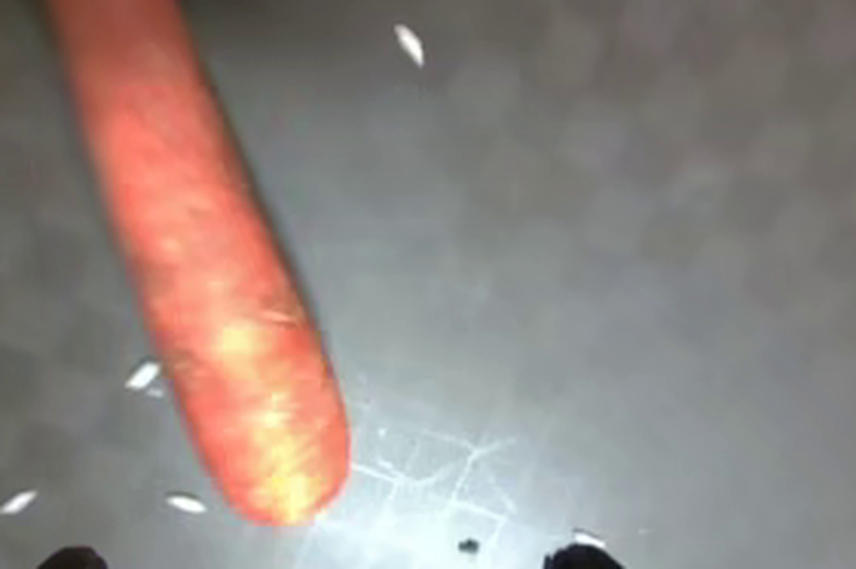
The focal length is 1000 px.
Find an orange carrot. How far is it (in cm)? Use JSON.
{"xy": [243, 356], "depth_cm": 16.8}
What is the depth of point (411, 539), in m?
0.209
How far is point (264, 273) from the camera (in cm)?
16.9
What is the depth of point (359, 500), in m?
0.206
